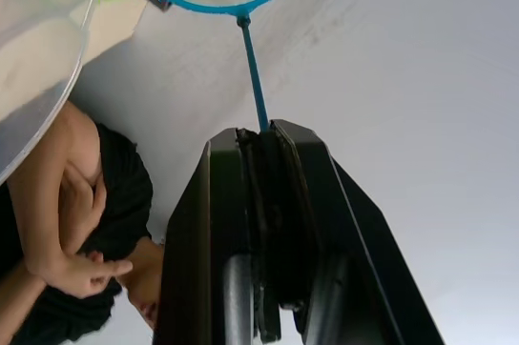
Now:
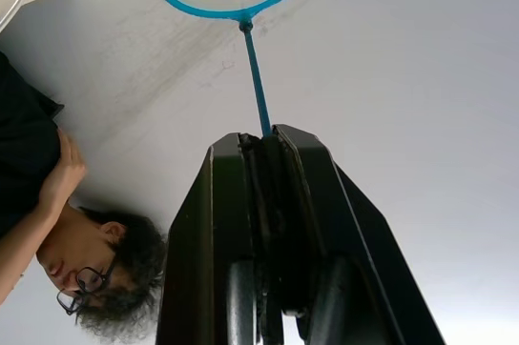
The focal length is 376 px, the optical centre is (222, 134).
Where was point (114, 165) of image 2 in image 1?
hidden
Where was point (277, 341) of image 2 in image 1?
on the gripper
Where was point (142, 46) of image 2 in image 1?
[200, 76]
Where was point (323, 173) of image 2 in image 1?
on the gripper
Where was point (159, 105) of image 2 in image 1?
hidden
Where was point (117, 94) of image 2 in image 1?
[184, 126]
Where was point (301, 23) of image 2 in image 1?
[353, 26]
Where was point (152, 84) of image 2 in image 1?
[214, 111]
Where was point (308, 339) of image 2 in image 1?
on the gripper
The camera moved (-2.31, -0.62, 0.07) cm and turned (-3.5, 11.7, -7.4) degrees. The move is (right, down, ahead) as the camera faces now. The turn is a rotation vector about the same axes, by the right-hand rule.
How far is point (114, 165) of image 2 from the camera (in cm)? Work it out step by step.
Same point in image 1: hidden, so can't triangulate
Estimated depth ≈ 87.3 cm
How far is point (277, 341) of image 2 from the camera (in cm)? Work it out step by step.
Same point in image 1: it moves with the camera, so can't triangulate
Estimated depth ≈ 6.9 cm
